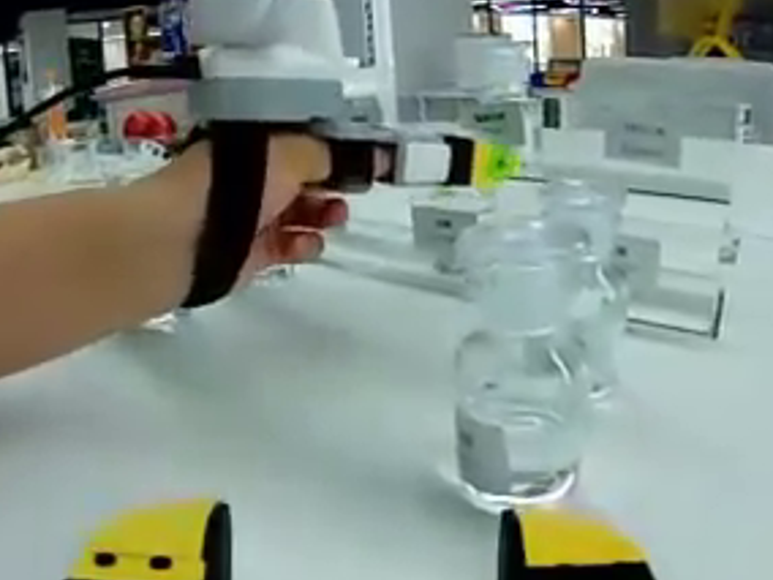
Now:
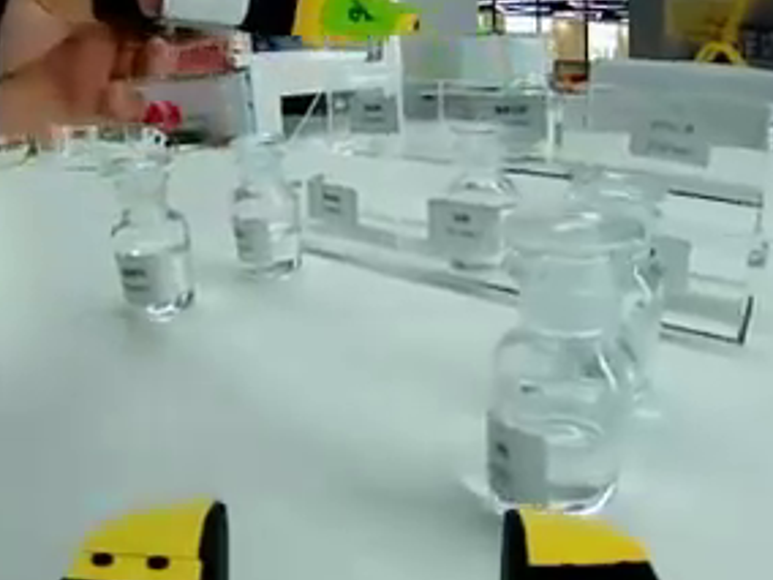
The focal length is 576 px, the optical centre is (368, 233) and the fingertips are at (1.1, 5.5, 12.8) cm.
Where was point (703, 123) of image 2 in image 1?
[674, 125]
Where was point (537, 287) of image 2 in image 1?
[491, 291]
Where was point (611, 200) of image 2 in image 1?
[569, 206]
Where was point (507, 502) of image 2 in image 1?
[487, 494]
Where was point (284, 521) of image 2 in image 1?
[280, 518]
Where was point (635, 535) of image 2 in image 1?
[629, 533]
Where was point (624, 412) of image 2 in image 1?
[583, 404]
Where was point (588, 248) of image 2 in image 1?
[535, 255]
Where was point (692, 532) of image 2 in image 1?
[655, 517]
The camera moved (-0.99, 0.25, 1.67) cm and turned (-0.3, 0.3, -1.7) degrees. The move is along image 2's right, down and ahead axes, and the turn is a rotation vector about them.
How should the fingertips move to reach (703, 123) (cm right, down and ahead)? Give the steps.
Match in image 1: (674, 125)
Lens distortion: too large to triangulate
Estimated depth ≈ 28.4 cm
Right of the camera ≈ 19.1 cm
Down from the camera ≈ -6.3 cm
Offset = (right, down, depth) - fingertips = (19.1, -6.3, 28.4) - (1.1, 5.5, 12.8) = (18.0, -11.8, 15.6) cm
If I closed now, would that point be between the fingertips? no
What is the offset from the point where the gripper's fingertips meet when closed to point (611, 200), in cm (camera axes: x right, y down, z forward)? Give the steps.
Match in image 1: (569, 206)
Lens distortion: too large to triangulate
Estimated depth ≈ 19.4 cm
Right of the camera ≈ 8.7 cm
Down from the camera ≈ -1.2 cm
Offset = (right, down, depth) - fingertips = (8.7, -1.2, 19.4) - (1.1, 5.5, 12.8) = (7.6, -6.7, 6.6) cm
If I closed now, would that point be between the fingertips? no
